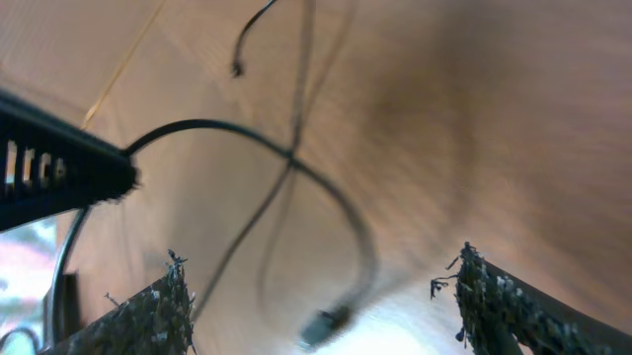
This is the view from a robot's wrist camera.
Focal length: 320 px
Estimate how far the point at x=223, y=194 lies from the point at x=158, y=117 in the physical scene. (in m) -> 0.250 m
Looking at this photo, would you say the point at x=35, y=98 is nearer to the camera than the point at x=235, y=164? Return a boolean. -> false
Let me know how far beyond the point at x=104, y=165 the point at x=158, y=117 sits along the viewing direction. (in m) -> 0.377 m
